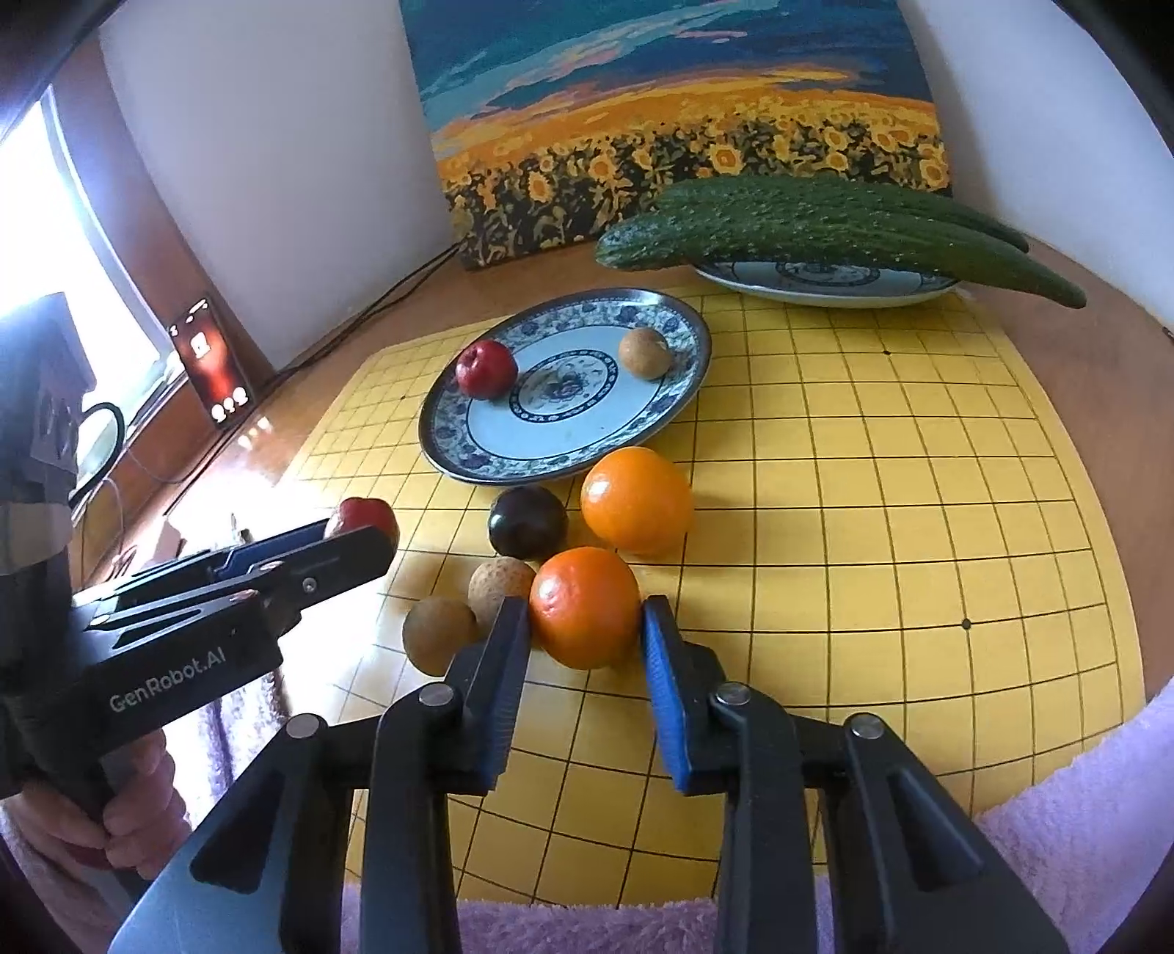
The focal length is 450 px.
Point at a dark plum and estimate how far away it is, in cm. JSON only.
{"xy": [527, 521], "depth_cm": 14.4}
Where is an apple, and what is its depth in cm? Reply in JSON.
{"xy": [362, 515], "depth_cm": 15.1}
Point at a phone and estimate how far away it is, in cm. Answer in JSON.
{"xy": [214, 367], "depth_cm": 38.4}
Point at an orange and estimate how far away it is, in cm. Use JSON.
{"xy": [583, 606], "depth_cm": 11.0}
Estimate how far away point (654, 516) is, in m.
0.131
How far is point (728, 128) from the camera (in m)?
0.277
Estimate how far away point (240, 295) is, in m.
0.392
